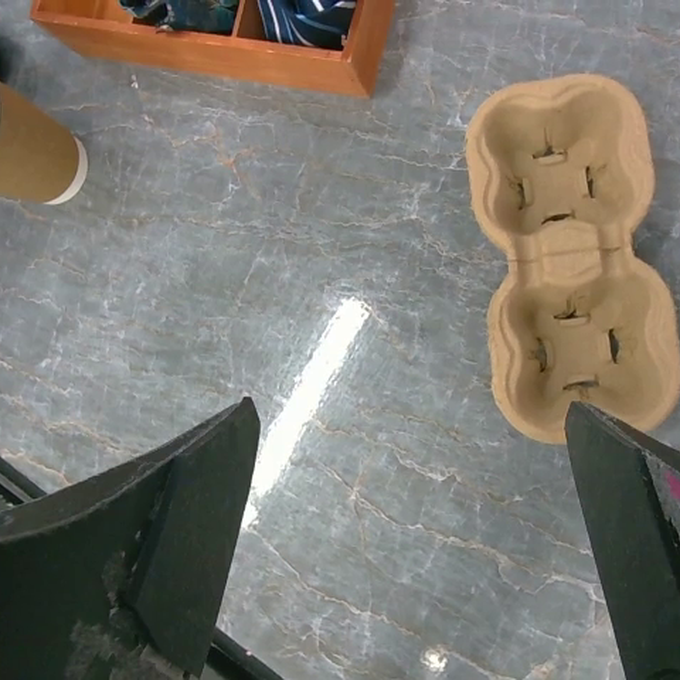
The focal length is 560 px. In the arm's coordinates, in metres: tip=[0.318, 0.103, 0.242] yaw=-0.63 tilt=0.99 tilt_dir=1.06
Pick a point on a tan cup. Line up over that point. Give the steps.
Tan cup: pixel (26, 156)
Going straight down, the gripper lands at: (476, 410)
Error right in the image ~ -0.298 m
Error up in the image ~ 0.173 m
Image right, in the arm's axes = (cos(yaw), sin(yaw)) = (cos(-0.63), sin(-0.63)) = (0.808, -0.589)
Image up, in the arm's axes = (-sin(yaw), cos(yaw)) = (0.589, 0.808)
Move = error right * image right + error up * image up = -0.298 * (0.808, -0.589) + 0.173 * (0.589, 0.808) = (-0.139, 0.315) m
Target = tip + move = (0.318, 0.103) + (-0.139, 0.315) = (0.179, 0.418) m
Length of the move = sqrt((-0.139)**2 + 0.315**2) = 0.344 m
Already lined up (within 0.02 m)? 0.344 >= 0.02, so no
